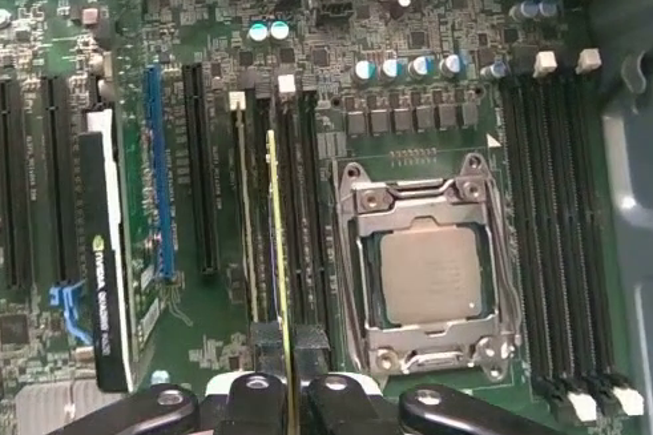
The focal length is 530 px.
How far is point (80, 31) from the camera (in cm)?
23.6
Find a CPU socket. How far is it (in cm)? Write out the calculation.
Pixel: (428, 278)
Edges: (421, 180), (436, 369)
Size in pixels = √((436 - 421)² + (369 - 180)²) = 190 px
True size ≈ 8.3 cm
Distance from the camera = focal length · true size / size in pixels = 530 · 8.3 / 190 = 23.2 cm
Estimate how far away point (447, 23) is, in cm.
24.3
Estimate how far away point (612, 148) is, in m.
0.24
